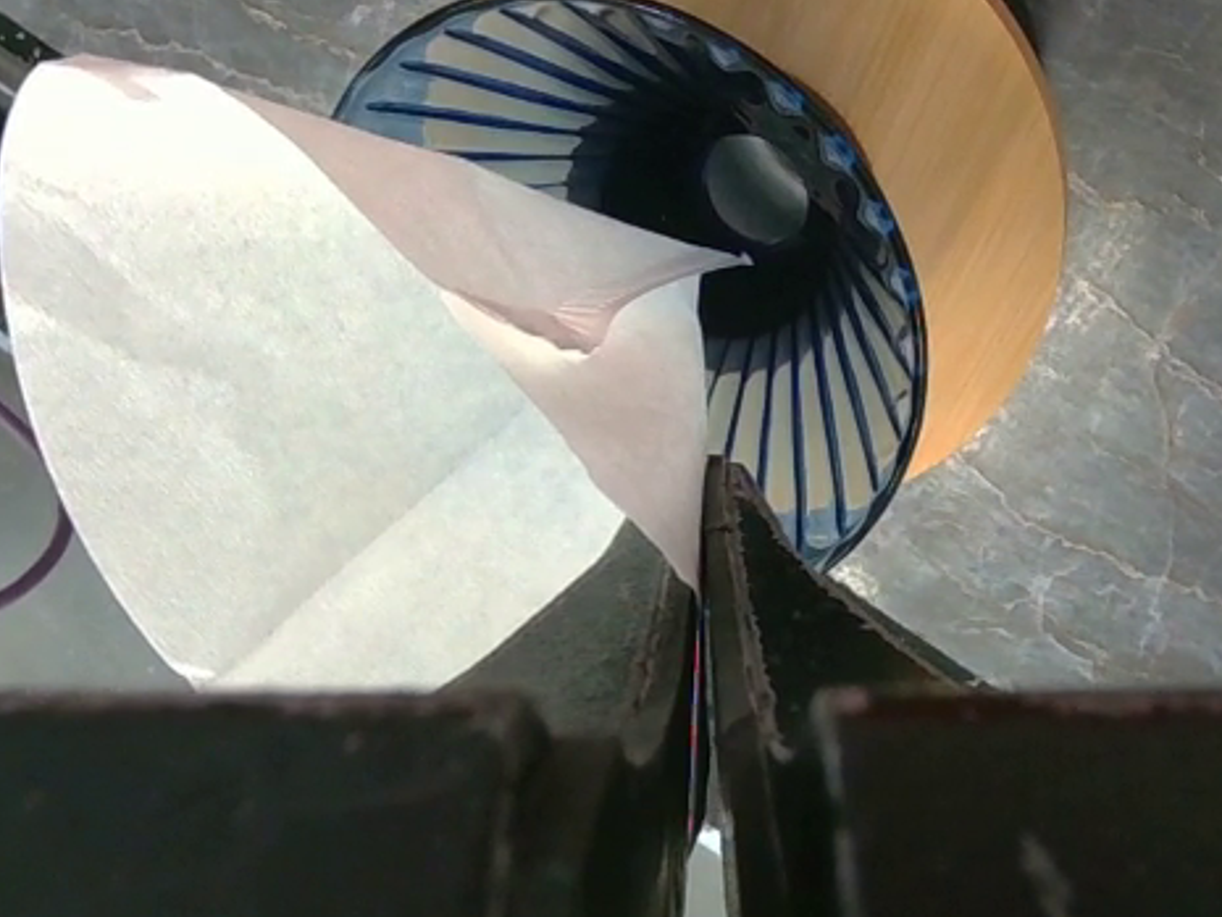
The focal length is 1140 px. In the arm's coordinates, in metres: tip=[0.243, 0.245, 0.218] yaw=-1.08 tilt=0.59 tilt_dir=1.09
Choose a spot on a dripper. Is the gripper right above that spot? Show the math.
Dripper: pixel (837, 348)
Where the gripper would land: (817, 329)
Error right in the image ≈ 0.004 m
Error up in the image ≈ -0.001 m
Image right, in the arm's axes = (cos(yaw), sin(yaw)) = (cos(-1.08), sin(-1.08)) = (0.471, -0.882)
Image up, in the arm's axes = (-sin(yaw), cos(yaw)) = (0.882, 0.471)
Move = error right × image right + error up × image up = 0.004 × (0.471, -0.882) + (-0.001) × (0.882, 0.471) = (0.001, -0.004) m
New position = tip + move = (0.243, 0.245) + (0.001, -0.004) = (0.244, 0.241) m
Distance to move = √(0.001² + (-0.004)²) = 0.004 m
Lined up (within 0.02 m)? 0.004 < 0.02, so yes
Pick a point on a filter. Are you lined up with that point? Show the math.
Filter: pixel (316, 374)
Where the gripper would land: (817, 329)
Error right in the image ≈ -0.048 m
Error up in the image ≈ 0.014 m, after correcting for the viewing angle (in raw pixels, the point is below the landing spot)
Image right, in the arm's axes = (cos(yaw), sin(yaw)) = (cos(-1.08), sin(-1.08)) = (0.471, -0.882)
Image up, in the arm's axes = (-sin(yaw), cos(yaw)) = (0.882, 0.471)
Move = error right × image right + error up × image up = -0.048 × (0.471, -0.882) + 0.014 × (0.882, 0.471) = (-0.010, 0.049) m
New position = tip + move = (0.243, 0.245) + (-0.010, 0.049) = (0.233, 0.294) m
Distance to move = √((-0.010)² + 0.049²) = 0.050 m
Lined up (within 0.02 m)? 0.050 ≥ 0.02, so no
